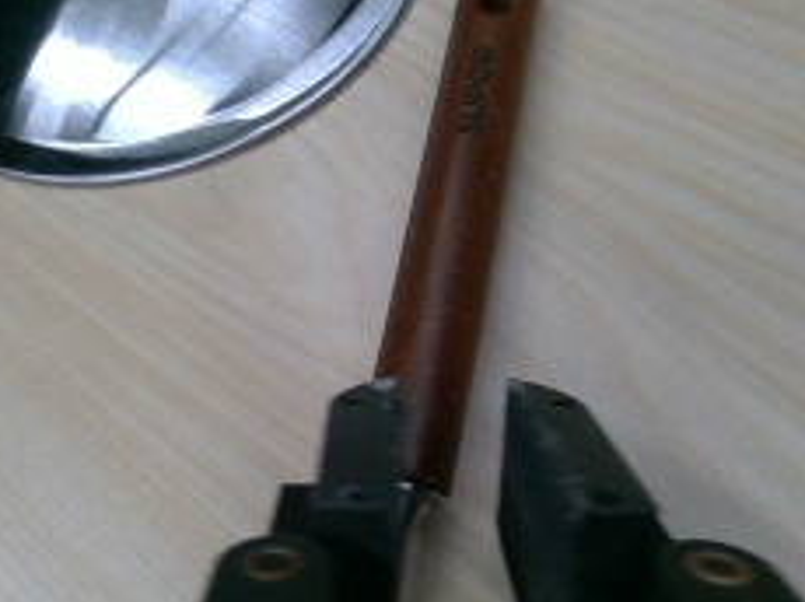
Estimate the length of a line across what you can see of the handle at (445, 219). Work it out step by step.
Real size ≈ 1.6 cm
Edges: (411, 213), (497, 230)
Size in pixels = sqrt((497 - 411)^2 + (230 - 213)^2) = 88 px
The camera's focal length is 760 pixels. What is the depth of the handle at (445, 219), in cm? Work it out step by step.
Depth = focal length * real size / size in pixels = 760 * 1.6 / 88 = 13.8 cm
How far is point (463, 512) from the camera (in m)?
0.136
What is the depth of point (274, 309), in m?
0.157
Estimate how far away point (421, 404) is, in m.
0.117
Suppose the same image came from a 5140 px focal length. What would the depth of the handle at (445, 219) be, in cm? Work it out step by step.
Depth = focal length * real size / size in pixels = 5140 * 1.6 / 88 = 93.5 cm
